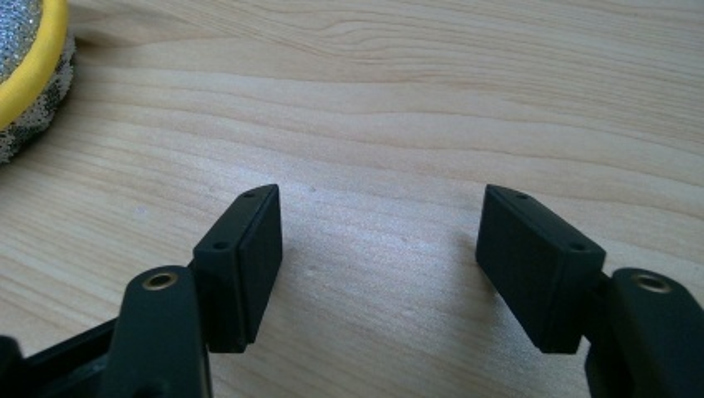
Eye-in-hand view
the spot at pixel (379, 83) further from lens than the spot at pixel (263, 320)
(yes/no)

yes

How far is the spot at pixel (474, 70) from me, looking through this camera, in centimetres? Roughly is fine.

15 cm

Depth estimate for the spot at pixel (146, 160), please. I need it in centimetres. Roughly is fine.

13 cm

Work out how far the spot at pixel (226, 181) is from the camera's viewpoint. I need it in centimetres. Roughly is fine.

13 cm

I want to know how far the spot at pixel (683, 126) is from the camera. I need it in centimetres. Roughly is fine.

14 cm

